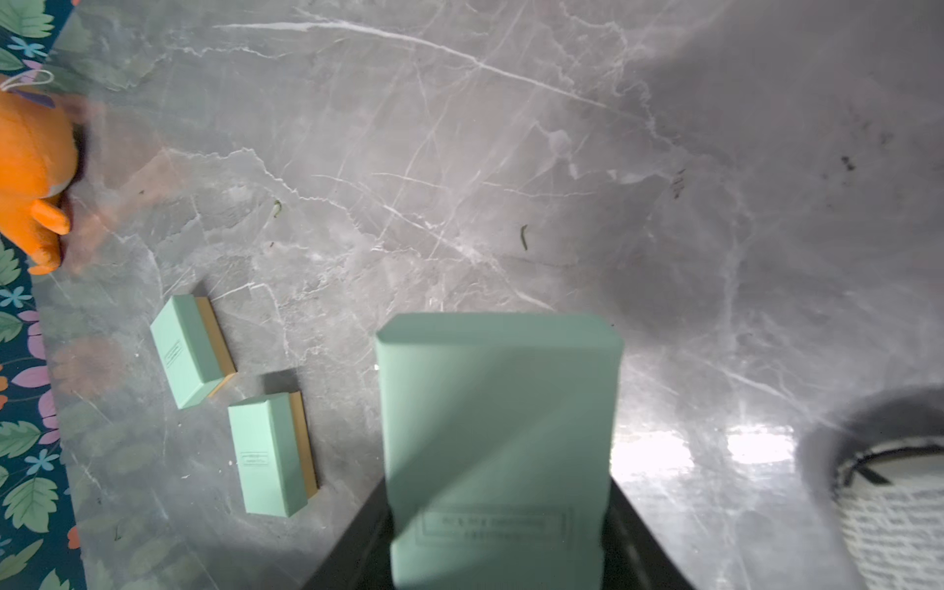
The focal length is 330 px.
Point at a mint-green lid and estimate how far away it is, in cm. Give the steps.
Position in the image: (501, 444)
Opposite edges: (384, 451), (610, 451)
Size in the image = 610 - 384 = 226 px
True size: about 4.9 cm
Distance from the camera = focal length * true size / size in the image = 330 * 4.9 / 226 = 7.2 cm
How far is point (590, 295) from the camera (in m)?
0.168
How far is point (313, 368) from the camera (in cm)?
25.9
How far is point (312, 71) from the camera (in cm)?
24.2
